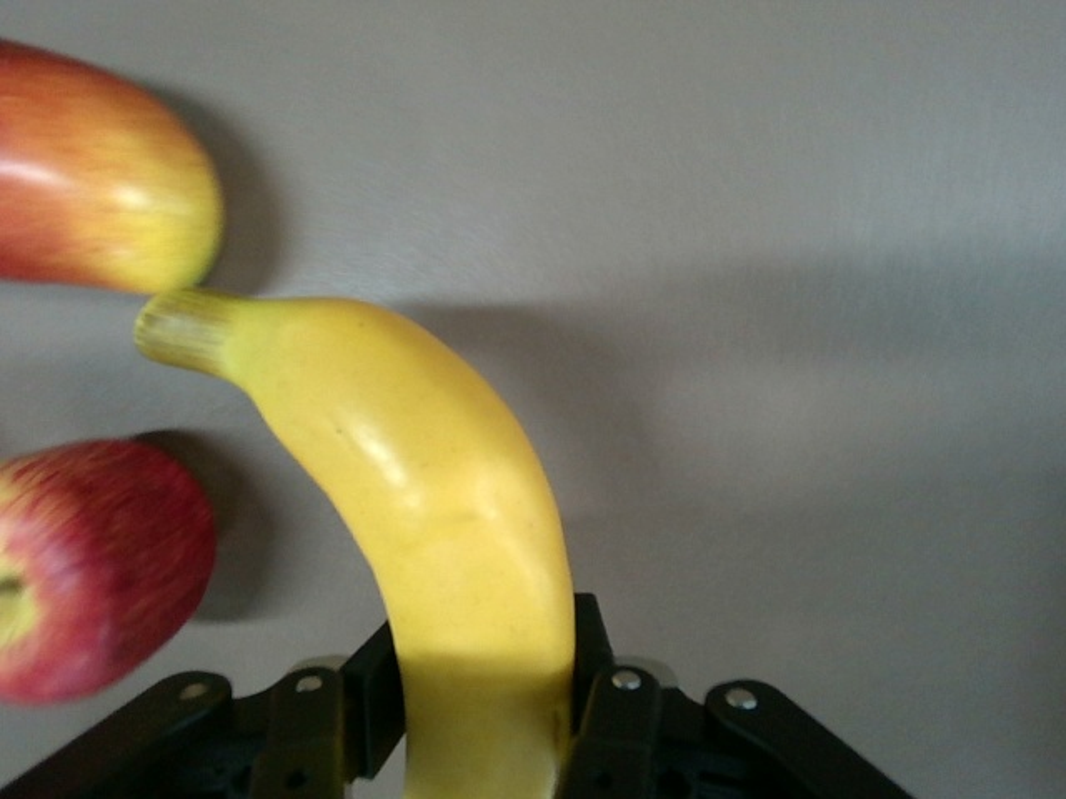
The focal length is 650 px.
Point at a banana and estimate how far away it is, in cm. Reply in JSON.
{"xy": [427, 466], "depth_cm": 10.6}
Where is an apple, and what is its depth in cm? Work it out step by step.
Pixel: (105, 516)
Edges: (108, 440), (108, 684)
Span in the image = 684 − 440 = 244 px
True span ≈ 7.1 cm
Depth = focal length × true span / span in the image = 650 × 7.1 / 244 = 18.9 cm
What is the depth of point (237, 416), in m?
0.219
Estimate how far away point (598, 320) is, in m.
0.200
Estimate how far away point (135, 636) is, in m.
0.178
